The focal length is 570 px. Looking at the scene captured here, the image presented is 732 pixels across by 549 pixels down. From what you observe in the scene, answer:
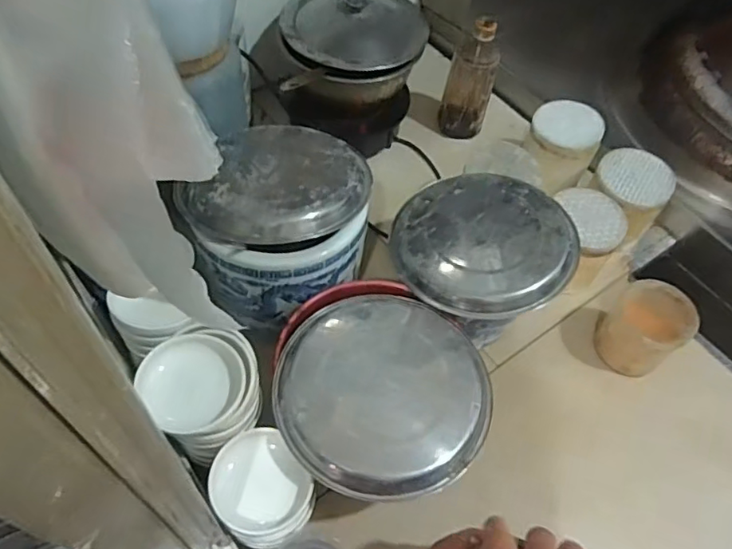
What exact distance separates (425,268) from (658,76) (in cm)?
58.7

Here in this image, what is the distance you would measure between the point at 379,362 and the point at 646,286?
352mm

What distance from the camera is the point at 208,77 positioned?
62.7cm

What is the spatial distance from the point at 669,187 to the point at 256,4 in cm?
63.0

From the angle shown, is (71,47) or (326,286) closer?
(71,47)

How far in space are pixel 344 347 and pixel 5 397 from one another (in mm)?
369

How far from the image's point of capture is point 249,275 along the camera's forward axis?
0.579 meters

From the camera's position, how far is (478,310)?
61.0 centimetres

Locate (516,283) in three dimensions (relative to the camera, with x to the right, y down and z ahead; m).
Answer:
(0.159, 0.010, 0.607)

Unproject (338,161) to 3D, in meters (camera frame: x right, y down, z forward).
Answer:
(-0.030, -0.122, 0.619)

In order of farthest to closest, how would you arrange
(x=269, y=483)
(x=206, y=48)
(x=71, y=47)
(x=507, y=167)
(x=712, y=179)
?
1. (x=712, y=179)
2. (x=507, y=167)
3. (x=206, y=48)
4. (x=269, y=483)
5. (x=71, y=47)

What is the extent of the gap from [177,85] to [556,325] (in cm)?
63.1

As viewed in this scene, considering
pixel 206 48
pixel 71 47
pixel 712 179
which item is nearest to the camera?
pixel 71 47

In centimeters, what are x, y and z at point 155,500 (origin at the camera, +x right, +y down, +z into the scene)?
(-12.7, 13.6, 34.6)

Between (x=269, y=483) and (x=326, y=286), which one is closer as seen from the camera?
(x=269, y=483)

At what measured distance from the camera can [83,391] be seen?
0.742 ft

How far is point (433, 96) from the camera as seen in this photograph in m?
1.009

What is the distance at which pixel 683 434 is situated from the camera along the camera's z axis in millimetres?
661

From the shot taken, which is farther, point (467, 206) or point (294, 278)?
point (467, 206)

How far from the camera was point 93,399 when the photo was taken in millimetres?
236

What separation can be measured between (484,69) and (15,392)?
77.5 cm

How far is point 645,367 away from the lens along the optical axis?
0.669 metres

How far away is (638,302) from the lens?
68.2cm
